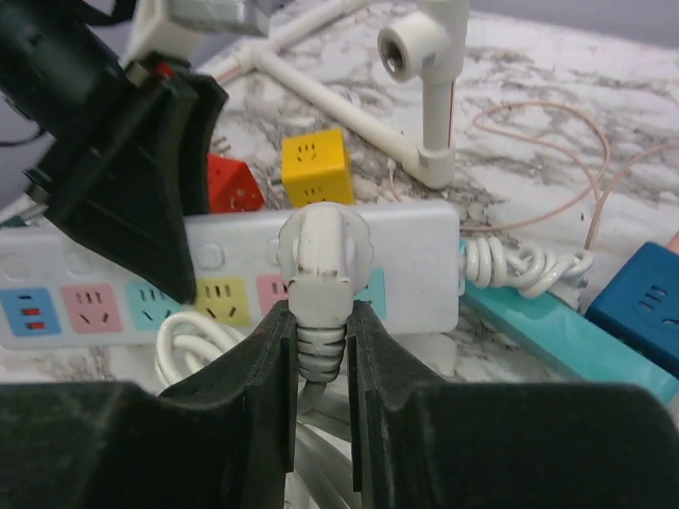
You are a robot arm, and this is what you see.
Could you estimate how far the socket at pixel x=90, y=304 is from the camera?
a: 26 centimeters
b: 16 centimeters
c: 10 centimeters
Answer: a: 26 centimeters
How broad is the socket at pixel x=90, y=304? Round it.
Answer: 3 centimeters
